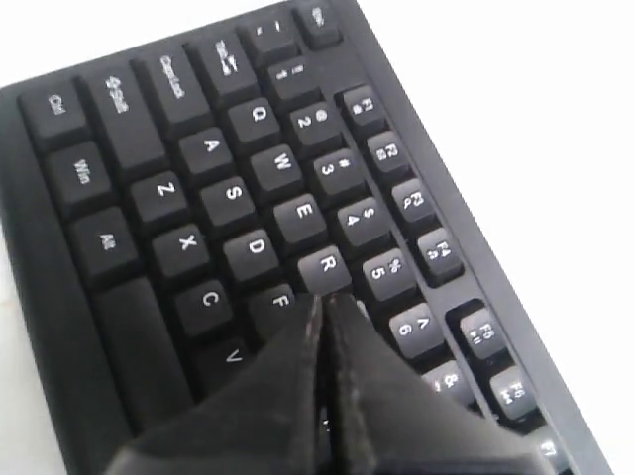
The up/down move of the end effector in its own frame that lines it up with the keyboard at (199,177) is 1.2 inches up.
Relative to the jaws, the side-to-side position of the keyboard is 1.5 inches left.
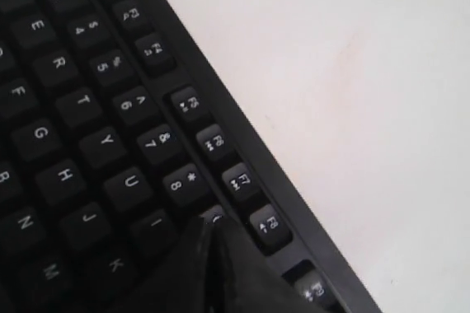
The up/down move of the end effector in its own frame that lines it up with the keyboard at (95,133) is 1.1 inches up.
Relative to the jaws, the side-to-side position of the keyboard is 1.7 inches left.
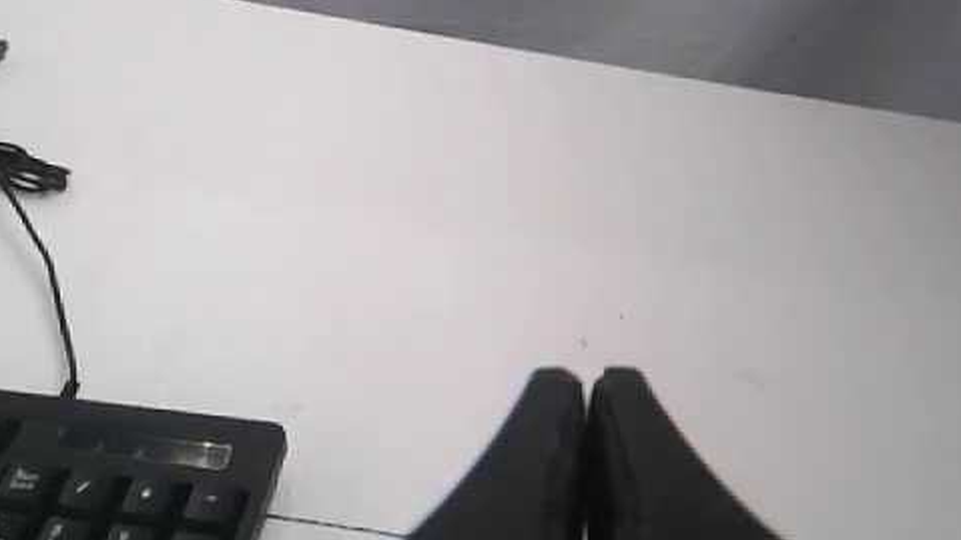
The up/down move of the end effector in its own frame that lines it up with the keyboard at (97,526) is 4.9 inches down.
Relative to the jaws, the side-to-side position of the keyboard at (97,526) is 5.7 inches left.
